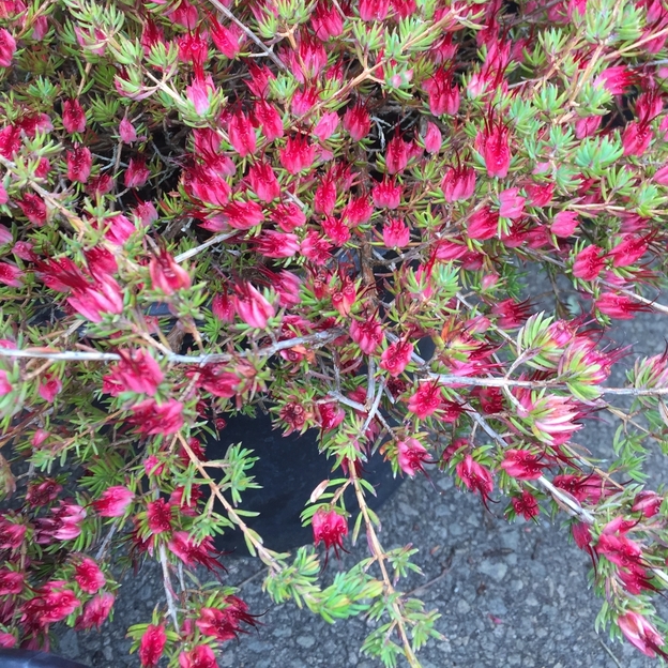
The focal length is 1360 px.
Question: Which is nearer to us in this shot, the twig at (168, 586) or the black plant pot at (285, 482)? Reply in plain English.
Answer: The twig, I think.

